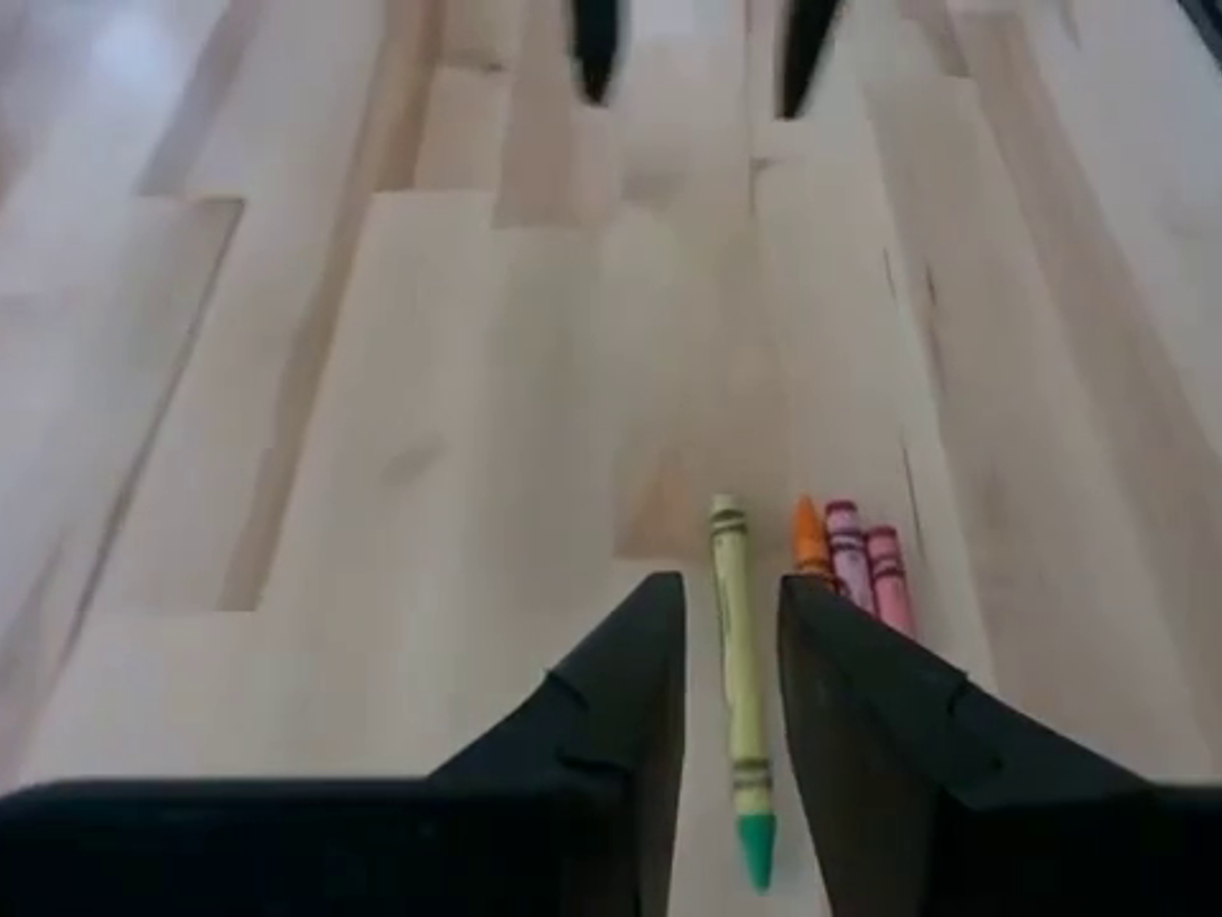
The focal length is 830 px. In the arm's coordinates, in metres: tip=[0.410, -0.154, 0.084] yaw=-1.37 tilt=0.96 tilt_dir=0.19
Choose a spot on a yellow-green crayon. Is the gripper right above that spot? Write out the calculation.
Yellow-green crayon: at (729, 523)
Going straight down, the gripper lands at: (702, 780)
Offset right in the picture ≈ 0.008 m
Offset up in the picture ≈ 0.062 m
Picture right, in the arm's axes = (cos(yaw), sin(yaw)) = (cos(-1.37), sin(-1.37)) = (0.199, -0.980)
Picture up, in the arm's axes = (-sin(yaw), cos(yaw)) = (0.980, 0.199)
Move = offset right × picture right + offset up × picture up = 0.008 × (0.199, -0.980) + 0.062 × (0.980, 0.199) = (0.062, 0.004) m
New position = tip + move = (0.410, -0.154) + (0.062, 0.004) = (0.472, -0.150) m
Distance to move = √(0.062² + 0.004²) = 0.062 m
Lined up (within 0.02 m)? 0.062 ≥ 0.02, so no
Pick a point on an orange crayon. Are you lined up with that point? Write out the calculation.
Orange crayon: at (808, 518)
Going straight down, the gripper lands at: (702, 780)
Offset right in the picture ≈ 0.028 m
Offset up in the picture ≈ 0.063 m
Picture right, in the arm's axes = (cos(yaw), sin(yaw)) = (cos(-1.37), sin(-1.37)) = (0.199, -0.980)
Picture up, in the arm's axes = (-sin(yaw), cos(yaw)) = (0.980, 0.199)
Move = offset right × picture right + offset up × picture up = 0.028 × (0.199, -0.980) + 0.063 × (0.980, 0.199) = (0.067, -0.015) m
New position = tip + move = (0.410, -0.154) + (0.067, -0.015) = (0.477, -0.169) m
Distance to move = √(0.067² + (-0.015)²) = 0.069 m
Lined up (within 0.02 m)? 0.069 ≥ 0.02, so no
